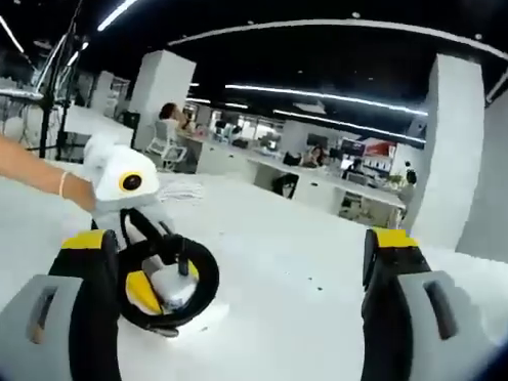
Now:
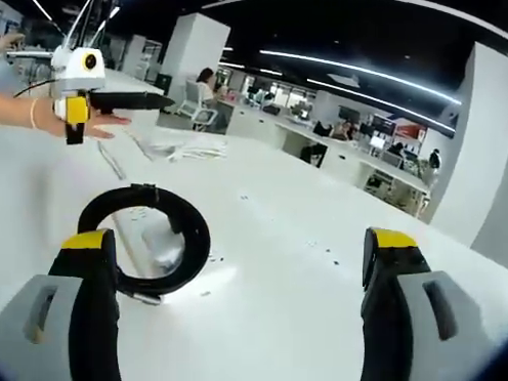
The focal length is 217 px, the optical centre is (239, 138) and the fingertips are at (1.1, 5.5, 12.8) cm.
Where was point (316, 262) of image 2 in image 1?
[304, 290]
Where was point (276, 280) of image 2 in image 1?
[267, 310]
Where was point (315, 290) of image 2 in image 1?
[306, 314]
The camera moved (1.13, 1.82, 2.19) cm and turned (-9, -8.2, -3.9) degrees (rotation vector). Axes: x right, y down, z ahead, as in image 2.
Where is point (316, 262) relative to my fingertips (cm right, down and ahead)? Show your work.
Match in image 1: (304, 290)
Lens distortion: too large to triangulate
Depth ≈ 27.9 cm
Right of the camera ≈ 12.0 cm
Down from the camera ≈ 19.1 cm
Offset = (right, down, depth) - fingertips = (12.0, 19.1, 27.9) - (1.1, 5.5, 12.8) = (10.9, 13.6, 15.1) cm
Between the fingers? no
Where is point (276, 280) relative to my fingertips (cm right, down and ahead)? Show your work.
Match in image 1: (267, 310)
Lens distortion: too large to triangulate
Depth ≈ 22.9 cm
Right of the camera ≈ 4.6 cm
Down from the camera ≈ 17.8 cm
Offset = (right, down, depth) - fingertips = (4.6, 17.8, 22.9) - (1.1, 5.5, 12.8) = (3.5, 12.3, 10.1) cm
Between the fingers? no
